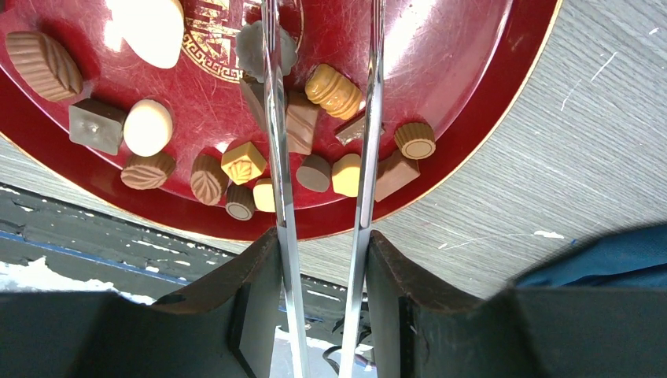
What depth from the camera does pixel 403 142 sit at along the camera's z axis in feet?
0.686

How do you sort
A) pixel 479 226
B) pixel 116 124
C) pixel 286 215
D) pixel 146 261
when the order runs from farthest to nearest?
pixel 146 261 > pixel 479 226 > pixel 116 124 > pixel 286 215

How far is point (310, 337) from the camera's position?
1.336 feet

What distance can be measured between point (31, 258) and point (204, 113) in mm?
244

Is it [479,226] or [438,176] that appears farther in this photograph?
[479,226]

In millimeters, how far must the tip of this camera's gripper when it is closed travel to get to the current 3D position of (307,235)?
106

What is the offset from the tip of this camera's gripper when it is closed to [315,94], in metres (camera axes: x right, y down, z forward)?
(-0.004, -0.072, 0.037)

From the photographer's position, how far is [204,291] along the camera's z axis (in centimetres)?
7.7

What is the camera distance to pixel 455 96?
0.669ft

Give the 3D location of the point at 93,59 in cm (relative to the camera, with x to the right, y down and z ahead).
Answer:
(-13.2, -7.5, 18.8)

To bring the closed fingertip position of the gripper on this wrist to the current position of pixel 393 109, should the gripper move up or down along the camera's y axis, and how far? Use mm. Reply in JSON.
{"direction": "up", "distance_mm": 70}

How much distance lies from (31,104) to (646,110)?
38.1cm

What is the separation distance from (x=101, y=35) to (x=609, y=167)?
0.337m

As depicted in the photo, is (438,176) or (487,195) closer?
(438,176)

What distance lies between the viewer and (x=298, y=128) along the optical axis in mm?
201

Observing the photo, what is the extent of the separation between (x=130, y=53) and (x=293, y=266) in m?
0.152

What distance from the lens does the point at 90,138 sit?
203 millimetres

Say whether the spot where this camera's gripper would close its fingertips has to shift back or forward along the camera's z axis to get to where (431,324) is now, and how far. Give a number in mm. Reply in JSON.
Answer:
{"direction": "back", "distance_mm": 102}

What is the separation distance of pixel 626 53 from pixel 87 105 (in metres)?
0.308

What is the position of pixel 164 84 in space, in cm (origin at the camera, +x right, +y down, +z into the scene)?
(-9.6, -6.4, 19.8)

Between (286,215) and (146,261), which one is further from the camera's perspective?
(146,261)

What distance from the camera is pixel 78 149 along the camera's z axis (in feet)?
0.727

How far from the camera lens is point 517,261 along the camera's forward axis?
0.318m

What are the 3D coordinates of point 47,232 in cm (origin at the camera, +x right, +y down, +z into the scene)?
(-24.3, 3.4, 29.0)

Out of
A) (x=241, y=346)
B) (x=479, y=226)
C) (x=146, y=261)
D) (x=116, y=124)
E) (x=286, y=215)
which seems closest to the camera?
(x=241, y=346)

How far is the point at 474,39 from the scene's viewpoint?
18.2cm

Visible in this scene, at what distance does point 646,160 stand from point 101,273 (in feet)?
1.525
